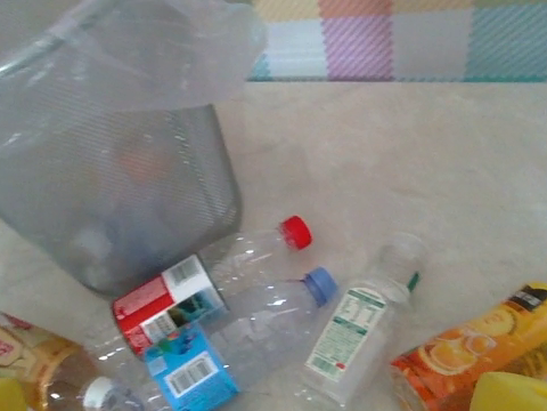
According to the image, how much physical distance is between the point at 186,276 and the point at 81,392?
130mm

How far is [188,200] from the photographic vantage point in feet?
1.31

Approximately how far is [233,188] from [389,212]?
0.16 meters

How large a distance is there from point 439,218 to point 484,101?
0.595ft

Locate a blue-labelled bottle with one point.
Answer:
(194, 371)

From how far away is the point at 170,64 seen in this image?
302mm

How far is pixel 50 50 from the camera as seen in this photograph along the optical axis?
24.4 cm

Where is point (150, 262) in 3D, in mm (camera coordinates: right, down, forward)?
(-115, 53, 411)

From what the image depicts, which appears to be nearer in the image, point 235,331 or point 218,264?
point 235,331

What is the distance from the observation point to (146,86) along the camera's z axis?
29.7 centimetres

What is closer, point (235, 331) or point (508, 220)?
point (235, 331)

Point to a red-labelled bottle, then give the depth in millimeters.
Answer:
(165,297), 376 millimeters

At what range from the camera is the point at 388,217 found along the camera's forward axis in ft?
1.50

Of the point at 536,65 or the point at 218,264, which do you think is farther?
the point at 536,65

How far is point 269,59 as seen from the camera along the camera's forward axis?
0.66m

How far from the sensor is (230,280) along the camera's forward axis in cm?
39.1

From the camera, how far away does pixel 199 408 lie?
0.33 metres

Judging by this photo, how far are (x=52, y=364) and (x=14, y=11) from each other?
0.34 metres

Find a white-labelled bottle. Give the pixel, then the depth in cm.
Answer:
(353, 330), 32.4 cm

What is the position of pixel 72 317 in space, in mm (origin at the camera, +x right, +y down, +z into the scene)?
(-216, 120, 458)

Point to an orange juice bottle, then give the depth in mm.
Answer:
[497,348], 296 mm
